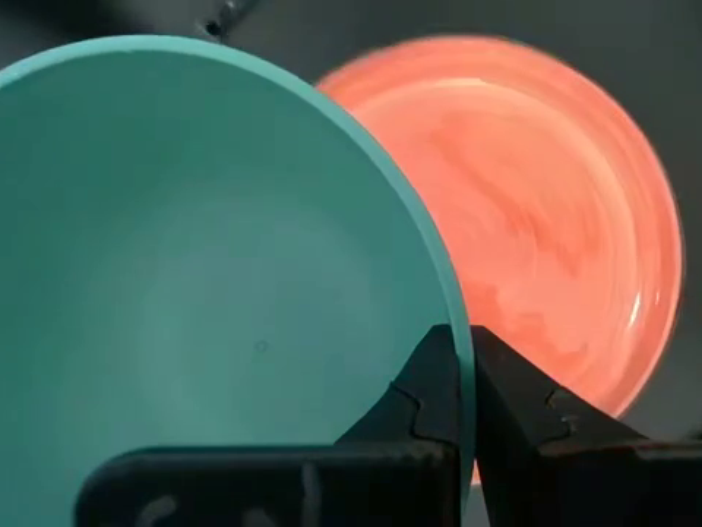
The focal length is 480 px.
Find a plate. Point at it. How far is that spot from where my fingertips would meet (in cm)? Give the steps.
Where the fingertips would meet: at (463, 350), depth ≈ 11.0 cm
Plate: at (547, 251), depth ≈ 28.7 cm
Ahead = object depth − fingertip depth = 28.7 − 11.0 = 17.7 cm
Right of the fingertips ≈ 6.8 cm
Down from the fingertips ≈ -2.9 cm
Distance = √(ahead² + right² + down²) = √(17.7² + 6.8² + (-2.9)²) = 19.2 cm
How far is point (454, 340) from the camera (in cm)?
9.4
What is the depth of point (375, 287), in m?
0.14
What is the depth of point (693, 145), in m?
0.29
